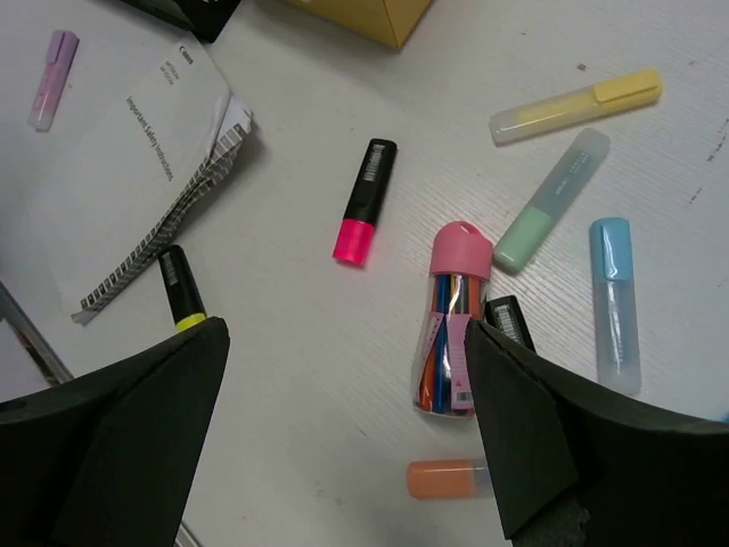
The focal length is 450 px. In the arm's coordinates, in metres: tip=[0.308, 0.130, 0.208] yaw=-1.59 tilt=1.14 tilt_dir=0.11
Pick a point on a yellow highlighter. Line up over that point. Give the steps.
Yellow highlighter: pixel (636, 90)
Where the gripper would land: (419, 359)
Offset right in the picture ≈ 0.154 m
Offset up in the picture ≈ 0.186 m
Picture right, in the arm's axes = (cos(yaw), sin(yaw)) = (cos(-1.59), sin(-1.59)) = (-0.019, -1.000)
Picture up, in the arm's axes = (-sin(yaw), cos(yaw)) = (1.000, -0.019)
Move = offset right · picture right + offset up · picture up = 0.154 · (-0.019, -1.000) + 0.186 · (1.000, -0.019) = (0.183, -0.158) m
Goal = tip + move = (0.308, 0.130) + (0.183, -0.158) = (0.491, -0.028) m
Distance to move = √(0.183² + (-0.158)²) = 0.242 m
Lined up before moving (within 0.02 m)? 0.242 ≥ 0.02, so no
